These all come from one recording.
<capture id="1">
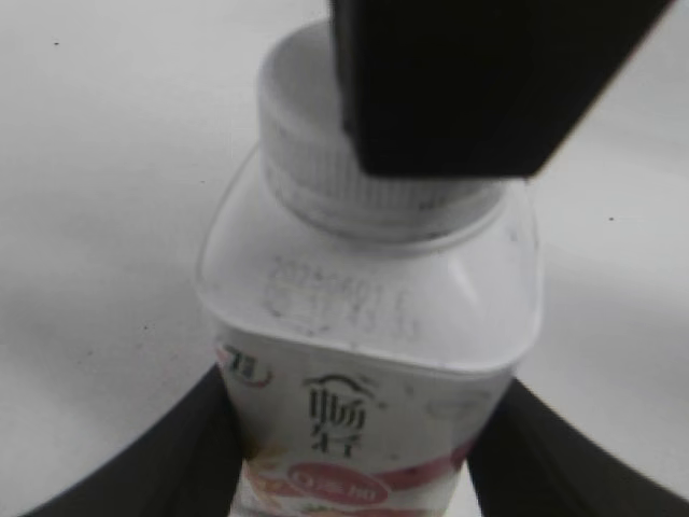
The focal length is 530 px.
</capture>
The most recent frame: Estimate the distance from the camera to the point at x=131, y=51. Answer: 29.9 centimetres
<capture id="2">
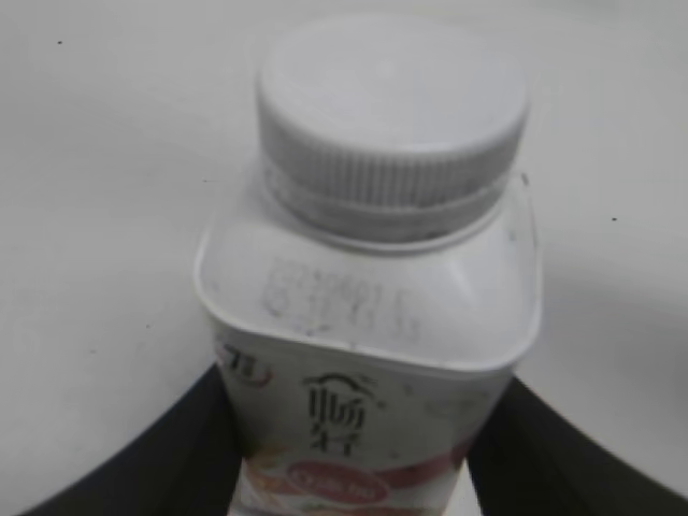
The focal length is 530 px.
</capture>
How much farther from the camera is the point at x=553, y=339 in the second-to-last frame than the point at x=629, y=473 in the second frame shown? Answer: 10.3 centimetres
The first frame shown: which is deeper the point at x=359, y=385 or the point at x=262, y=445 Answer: the point at x=262, y=445
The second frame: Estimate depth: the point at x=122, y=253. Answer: 20.1 centimetres
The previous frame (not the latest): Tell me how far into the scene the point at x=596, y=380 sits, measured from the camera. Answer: 16.8 centimetres
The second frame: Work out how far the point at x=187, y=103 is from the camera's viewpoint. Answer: 26.6 centimetres
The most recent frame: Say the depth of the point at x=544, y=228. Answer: 21.0 centimetres
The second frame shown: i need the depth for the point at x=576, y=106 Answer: 26.5 centimetres
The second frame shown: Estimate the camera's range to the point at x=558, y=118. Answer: 25.8 centimetres
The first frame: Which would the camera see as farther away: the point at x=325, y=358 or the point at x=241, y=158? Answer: the point at x=241, y=158
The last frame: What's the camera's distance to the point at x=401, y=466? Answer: 8.8 centimetres
